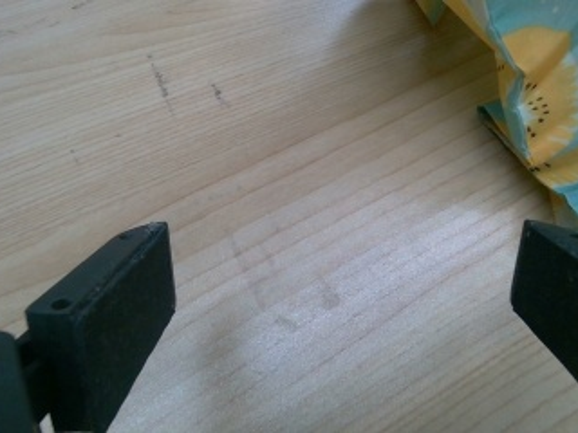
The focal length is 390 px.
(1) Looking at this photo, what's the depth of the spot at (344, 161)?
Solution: Estimated at 15.1 centimeters.
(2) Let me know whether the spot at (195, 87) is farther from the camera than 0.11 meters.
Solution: Yes.
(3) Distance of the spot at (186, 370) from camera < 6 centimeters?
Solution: No.
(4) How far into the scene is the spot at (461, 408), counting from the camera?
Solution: About 11.1 centimeters.
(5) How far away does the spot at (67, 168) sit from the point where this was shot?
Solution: That's 15.8 centimeters.
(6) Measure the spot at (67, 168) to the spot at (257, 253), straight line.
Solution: roughly 8.6 centimeters
